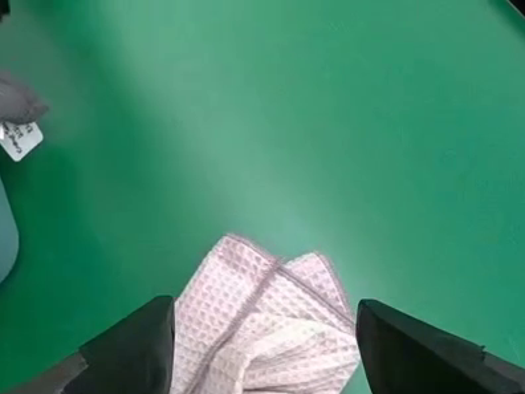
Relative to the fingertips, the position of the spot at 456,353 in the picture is lower.
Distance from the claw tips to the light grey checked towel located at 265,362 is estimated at 18.6cm.
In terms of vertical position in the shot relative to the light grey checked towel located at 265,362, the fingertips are further up.
